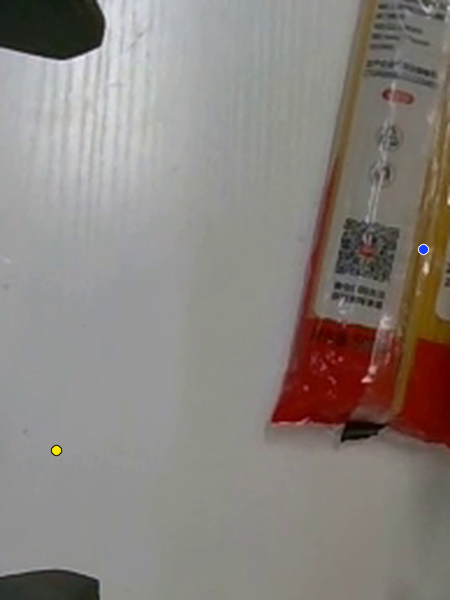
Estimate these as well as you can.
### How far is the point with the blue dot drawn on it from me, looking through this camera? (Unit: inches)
14.5

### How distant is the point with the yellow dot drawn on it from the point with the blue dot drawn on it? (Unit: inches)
6.6

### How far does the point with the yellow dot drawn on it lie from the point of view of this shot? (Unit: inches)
14.2

